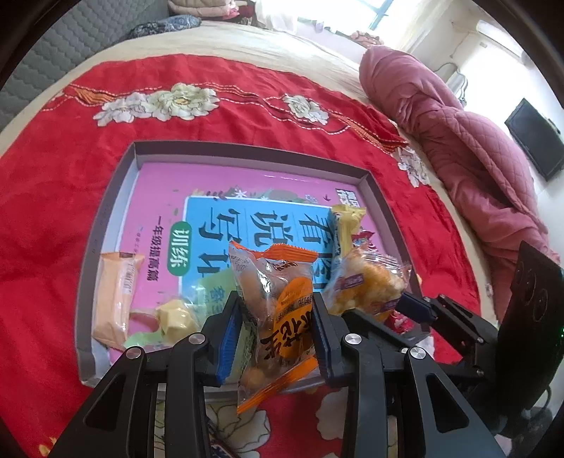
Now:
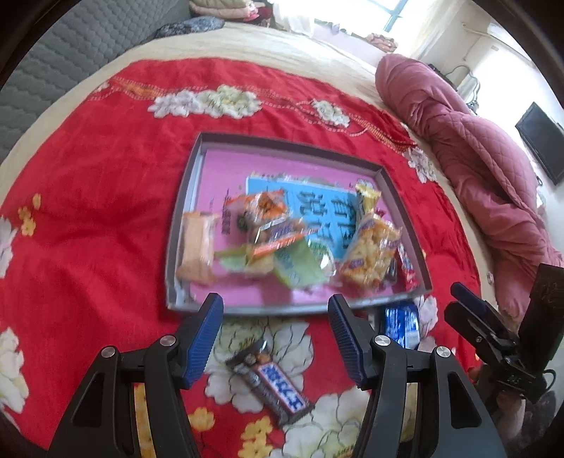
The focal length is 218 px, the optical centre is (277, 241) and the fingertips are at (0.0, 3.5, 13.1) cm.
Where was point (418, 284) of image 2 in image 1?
[412, 328]
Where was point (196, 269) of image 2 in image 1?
[110, 336]
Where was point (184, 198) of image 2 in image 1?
[104, 231]
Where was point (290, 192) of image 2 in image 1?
[243, 213]
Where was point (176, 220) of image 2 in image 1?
[87, 264]
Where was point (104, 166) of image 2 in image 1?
[36, 191]
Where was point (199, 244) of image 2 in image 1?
[111, 302]
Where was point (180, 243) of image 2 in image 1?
[95, 296]
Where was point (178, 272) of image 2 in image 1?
[94, 335]
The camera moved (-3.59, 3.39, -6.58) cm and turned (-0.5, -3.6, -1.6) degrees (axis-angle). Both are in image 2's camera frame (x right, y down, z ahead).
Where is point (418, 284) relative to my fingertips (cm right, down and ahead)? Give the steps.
Same point in image 1: (412, 328)
Lens distortion: too large to triangulate
Estimated depth ~ 24.7 cm
Right of the camera ~ 19.2 cm
Down from the camera ~ 5.9 cm
Offset = (right, down, depth) - fingertips = (19.2, 5.9, 24.7) - (0.0, 3.5, 13.1) = (19.2, 2.4, 11.6) cm
Between the fingers? no
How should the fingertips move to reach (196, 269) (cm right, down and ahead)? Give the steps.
Same point in image 1: (110, 336)
Lens distortion: too large to triangulate
Estimated depth ~ 17.6 cm
Right of the camera ~ -6.9 cm
Down from the camera ~ 2.4 cm
Offset = (right, down, depth) - fingertips = (-6.9, 2.4, 17.6) - (0.0, 3.5, 13.1) = (-6.9, -1.1, 4.5) cm
Between the fingers? no
